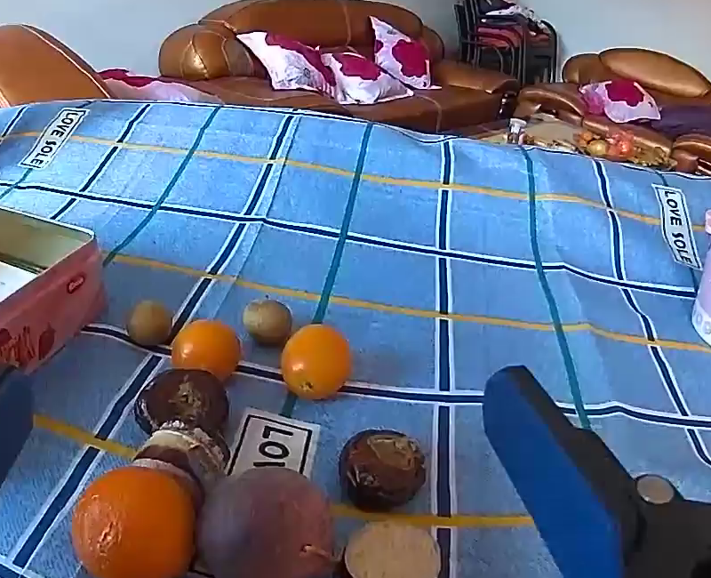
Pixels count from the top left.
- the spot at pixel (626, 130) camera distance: 270 centimeters
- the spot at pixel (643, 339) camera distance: 35 centimeters
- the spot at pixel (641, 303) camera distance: 39 centimeters
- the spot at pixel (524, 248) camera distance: 43 centimeters
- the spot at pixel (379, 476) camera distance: 21 centimeters
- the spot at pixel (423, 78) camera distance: 299 centimeters
